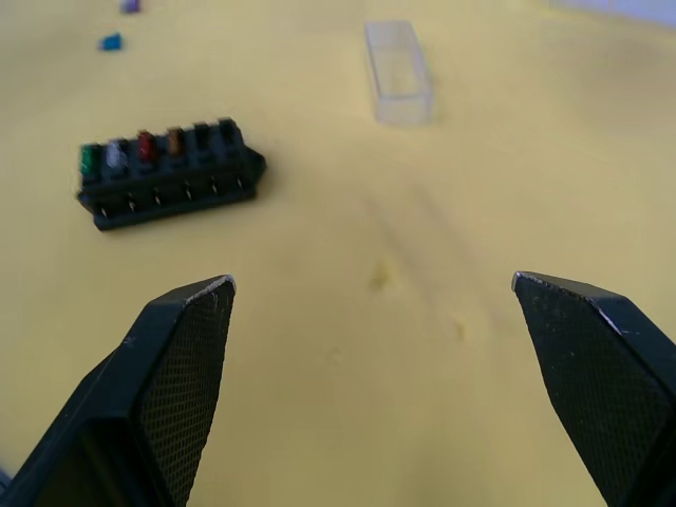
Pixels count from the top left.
Please compare the spot at (200, 378) and the spot at (155, 229) and say which is nearer to the camera. Return JSON.
Answer: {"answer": "spot at (200, 378)"}
Between the spot at (175, 203) and the spot at (200, 378), how far is it in centimeters? A rough figure will do. Return JSON.
Answer: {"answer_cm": 18}
which one is more distant the spot at (175, 203) or the spot at (617, 465)
Return JSON.
Answer: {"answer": "spot at (175, 203)"}
Give me the depth of the spot at (386, 243). Use centimeters. A rough figure will do. Return JSON.
Answer: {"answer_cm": 23}
